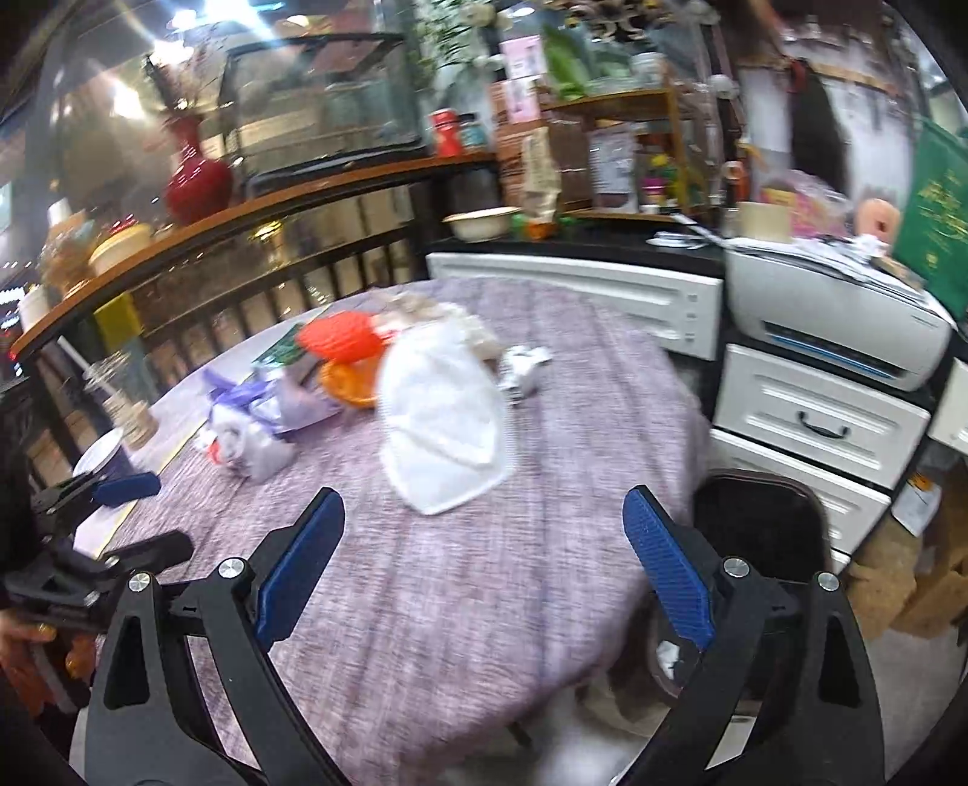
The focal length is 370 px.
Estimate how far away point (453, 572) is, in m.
0.183
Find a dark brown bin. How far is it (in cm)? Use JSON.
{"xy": [763, 532], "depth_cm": 38.7}
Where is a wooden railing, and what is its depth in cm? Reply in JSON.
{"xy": [242, 242], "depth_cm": 118.2}
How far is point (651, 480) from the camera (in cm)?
21.3
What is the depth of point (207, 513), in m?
0.238
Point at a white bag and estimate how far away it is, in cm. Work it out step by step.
Pixel: (442, 418)
Endpoints: (396, 341), (476, 496)
Size in the image = √((476 − 396)² + (496 − 341)²) = 174 px
Real size ≈ 11.1 cm
Depth = focal length × real size / size in the image = 370 × 11.1 / 174 = 23.6 cm
